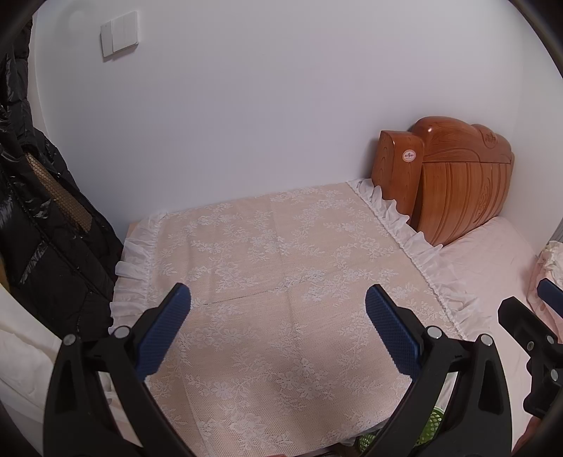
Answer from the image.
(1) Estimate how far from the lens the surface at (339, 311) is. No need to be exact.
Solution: Approx. 0.35 metres
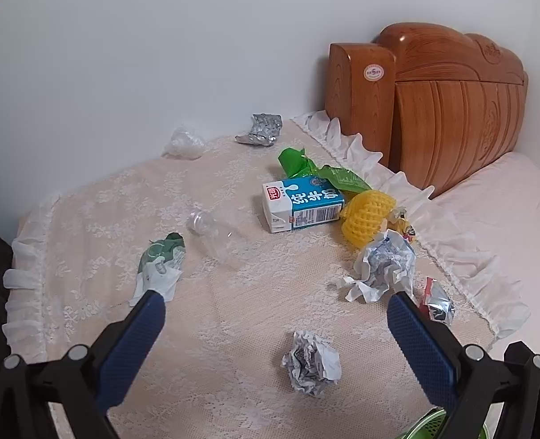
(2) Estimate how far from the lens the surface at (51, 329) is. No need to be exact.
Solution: Approx. 0.27 metres
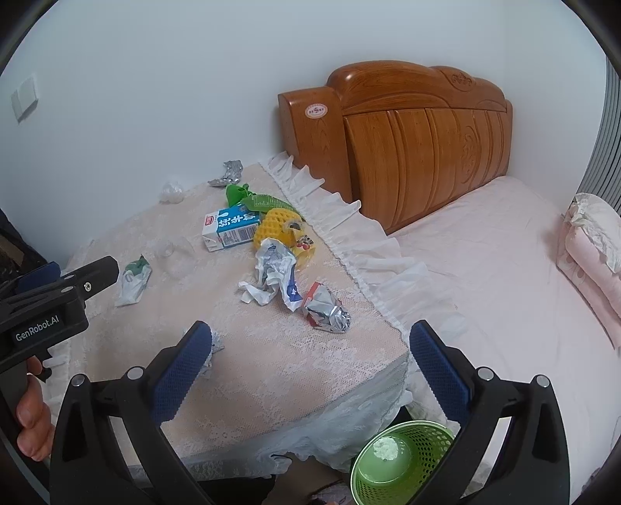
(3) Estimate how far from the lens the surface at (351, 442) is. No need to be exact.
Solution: Approx. 0.44 metres
